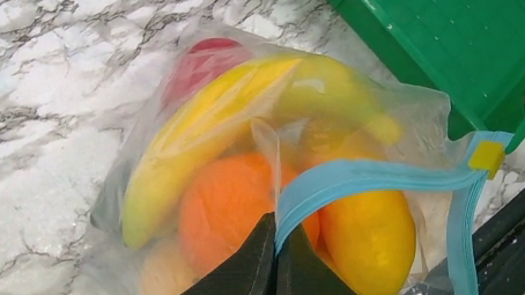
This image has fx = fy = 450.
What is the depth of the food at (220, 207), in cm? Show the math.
Real size ≈ 6.1 cm
Edge pixels: (182, 246), (266, 162)
Size in pixels = √((266 - 182)² + (246 - 162)²) = 119 px
Depth = focal length · real size / size in pixels = 450 · 6.1 / 119 = 23.1 cm
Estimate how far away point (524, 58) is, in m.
0.453
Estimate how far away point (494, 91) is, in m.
0.440
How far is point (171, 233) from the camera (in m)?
0.240
